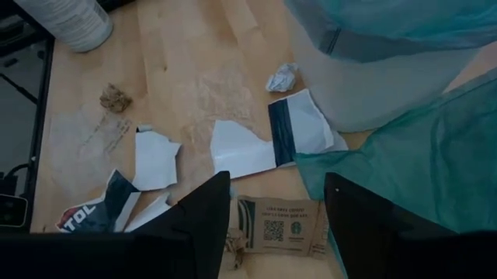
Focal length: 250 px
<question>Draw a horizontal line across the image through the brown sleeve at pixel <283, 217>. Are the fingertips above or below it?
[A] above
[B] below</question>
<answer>[A]</answer>
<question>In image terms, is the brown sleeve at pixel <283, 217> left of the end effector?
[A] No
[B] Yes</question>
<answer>[A]</answer>
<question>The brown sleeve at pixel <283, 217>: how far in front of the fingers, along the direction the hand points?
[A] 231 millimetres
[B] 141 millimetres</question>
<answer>[B]</answer>
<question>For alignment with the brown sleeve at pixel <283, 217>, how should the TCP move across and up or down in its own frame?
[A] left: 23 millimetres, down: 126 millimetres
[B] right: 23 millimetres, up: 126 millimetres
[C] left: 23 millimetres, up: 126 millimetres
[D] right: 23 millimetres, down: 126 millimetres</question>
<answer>[D]</answer>
